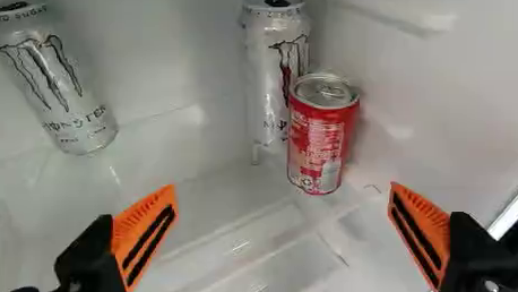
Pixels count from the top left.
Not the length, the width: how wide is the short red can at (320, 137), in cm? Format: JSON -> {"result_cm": 5.4}
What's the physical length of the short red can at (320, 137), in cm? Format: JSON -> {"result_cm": 11.0}
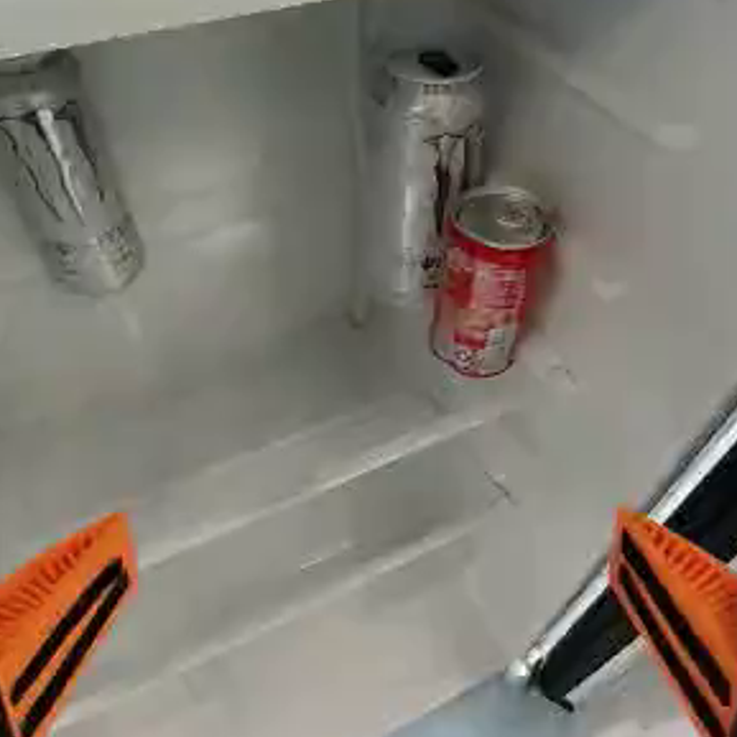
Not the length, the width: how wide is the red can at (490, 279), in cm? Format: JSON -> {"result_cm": 5.1}
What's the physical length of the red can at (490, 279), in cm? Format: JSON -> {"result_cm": 11.1}
